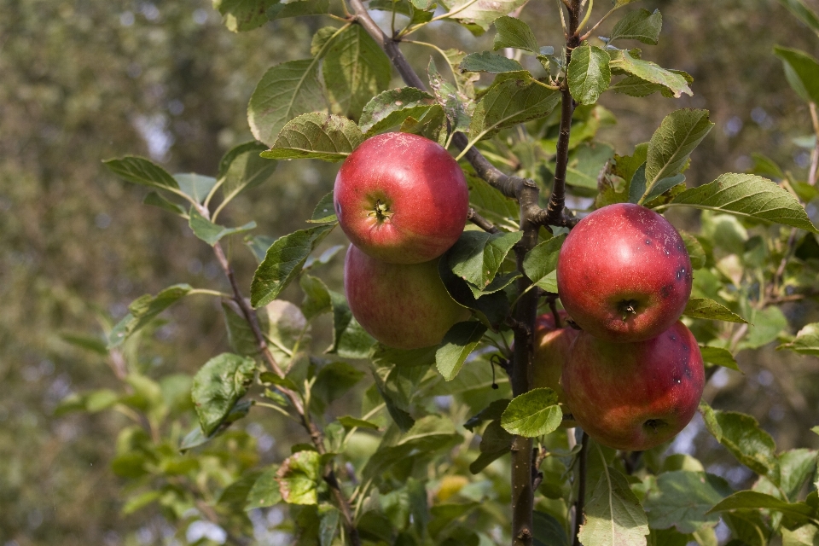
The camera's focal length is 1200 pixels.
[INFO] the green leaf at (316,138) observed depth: 630mm
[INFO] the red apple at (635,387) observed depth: 628mm
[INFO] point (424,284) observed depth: 666mm
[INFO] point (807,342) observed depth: 750mm
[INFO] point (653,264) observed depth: 597mm
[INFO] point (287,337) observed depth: 836mm
